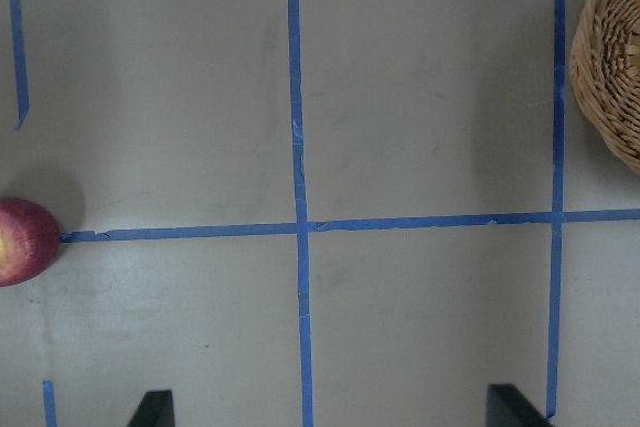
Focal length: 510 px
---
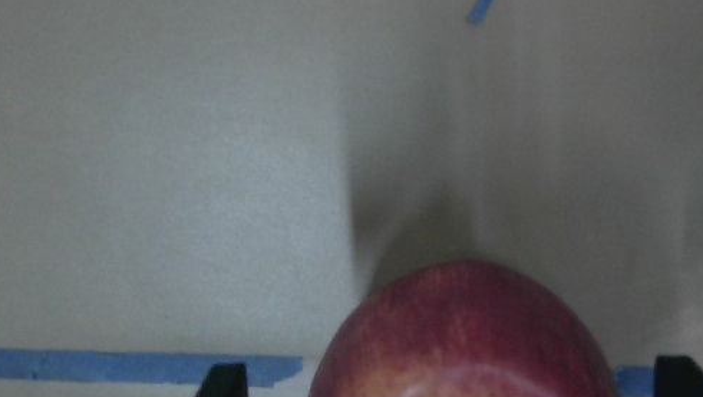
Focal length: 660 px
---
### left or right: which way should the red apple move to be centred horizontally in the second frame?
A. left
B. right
A

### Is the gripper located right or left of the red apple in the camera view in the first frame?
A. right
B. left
A

